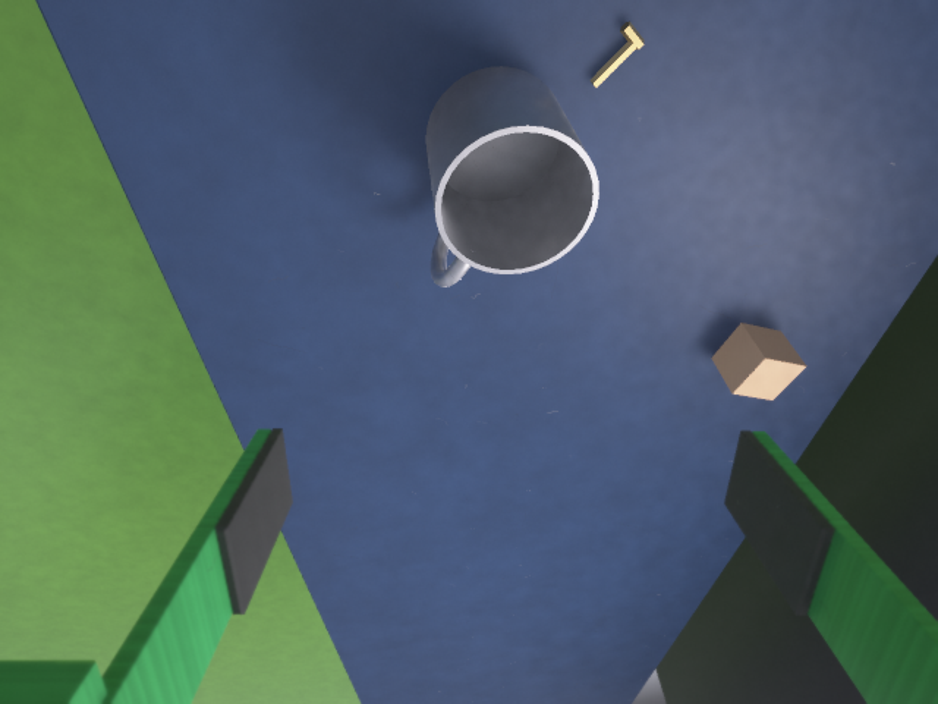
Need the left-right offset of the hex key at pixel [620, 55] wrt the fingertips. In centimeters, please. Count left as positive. -7.6
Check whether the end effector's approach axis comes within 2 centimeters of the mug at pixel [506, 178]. Nope.
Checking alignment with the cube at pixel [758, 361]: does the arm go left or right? right
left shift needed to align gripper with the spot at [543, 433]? Nope.
